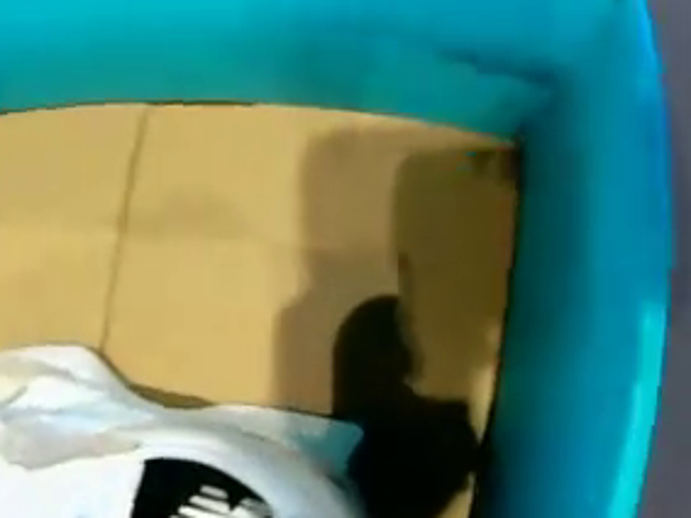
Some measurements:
Question: Report the depth value at the shoe located at 125,492.
a. 15 centimeters
b. 9 centimeters
Answer: a.

Question: Work out how far pixel 321,416 is from the camera's viewpoint.
a. 90 centimeters
b. 47 centimeters
c. 25 centimeters
d. 172 centimeters
Answer: c.

Question: Which of the two, pixel 670,32 or pixel 233,511, is further from the camera?
a. pixel 670,32
b. pixel 233,511
Answer: a.

Question: How far does pixel 343,448 lie from the point of view of this shot?
a. 41 centimeters
b. 22 centimeters
c. 12 centimeters
Answer: b.

